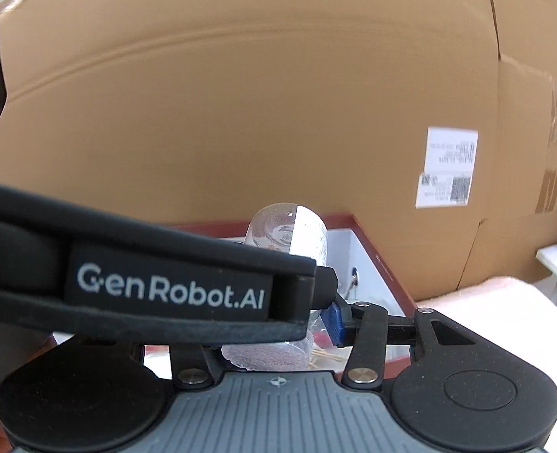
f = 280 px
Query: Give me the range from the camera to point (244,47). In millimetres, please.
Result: In camera coordinates, point (244,47) has a depth of 232 mm.
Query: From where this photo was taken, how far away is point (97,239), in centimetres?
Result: Relative to the camera, point (97,239) sits at a depth of 3.5 cm.
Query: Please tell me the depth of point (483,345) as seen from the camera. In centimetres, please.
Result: Relative to the camera, point (483,345) sits at a depth of 5.9 cm.
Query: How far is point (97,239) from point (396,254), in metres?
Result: Between point (97,239) and point (396,254), the distance is 0.369 m.
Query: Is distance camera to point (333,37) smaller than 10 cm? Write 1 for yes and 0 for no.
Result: 0
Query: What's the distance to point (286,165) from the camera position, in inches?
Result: The z-distance from the camera to point (286,165) is 11.5 in.
